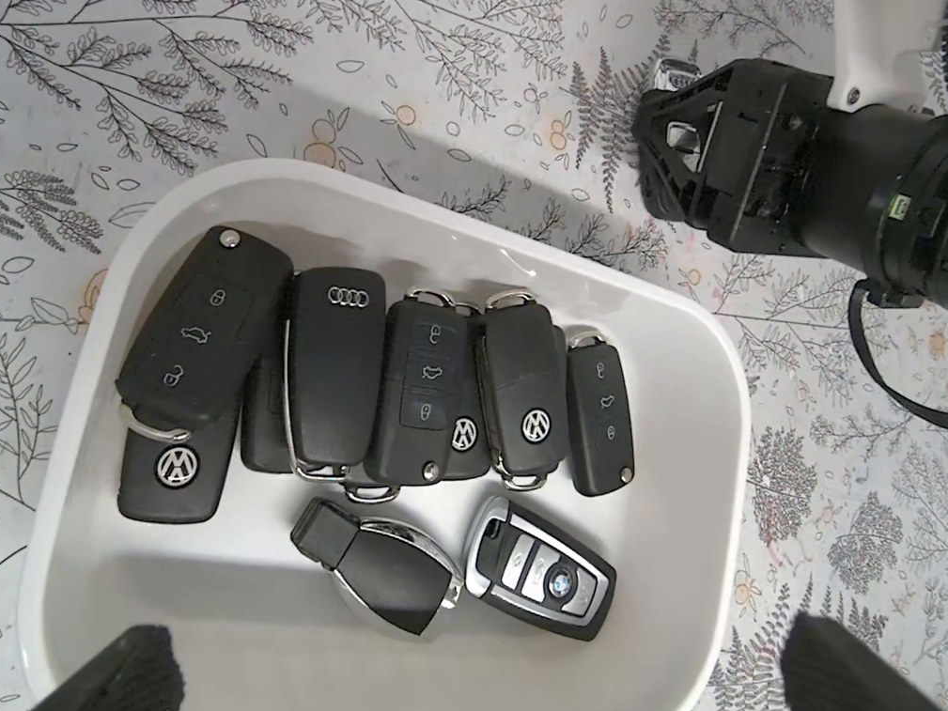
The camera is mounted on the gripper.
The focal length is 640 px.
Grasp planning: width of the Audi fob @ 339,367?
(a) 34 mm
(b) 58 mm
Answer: (a)
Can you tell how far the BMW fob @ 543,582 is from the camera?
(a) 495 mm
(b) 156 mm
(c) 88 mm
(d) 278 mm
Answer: (d)
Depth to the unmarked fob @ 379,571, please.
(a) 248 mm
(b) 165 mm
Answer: (a)
